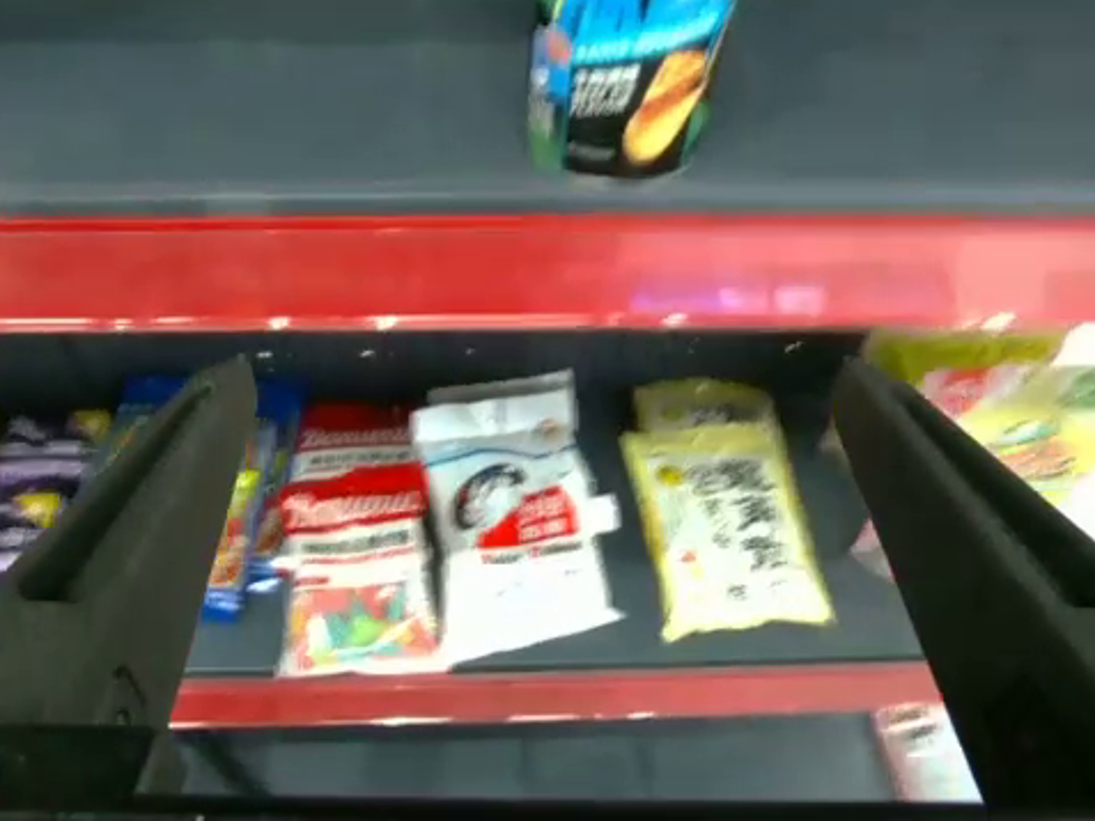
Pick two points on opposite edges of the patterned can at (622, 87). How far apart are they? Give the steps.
Real size ~ 6.0 cm
Opposite edges: (529, 87), (710, 87)
Apparent size = 710 - 529 = 181 px
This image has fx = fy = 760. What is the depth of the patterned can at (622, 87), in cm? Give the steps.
Depth = focal length * real size / apparent size = 760 * 6.0 / 181 = 25.2 cm
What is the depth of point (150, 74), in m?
0.337
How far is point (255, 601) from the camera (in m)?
0.613
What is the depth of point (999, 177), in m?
0.263
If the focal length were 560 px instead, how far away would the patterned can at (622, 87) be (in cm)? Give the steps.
Depth = focal length * real size / apparent size = 560 * 6.0 / 181 = 18.6 cm
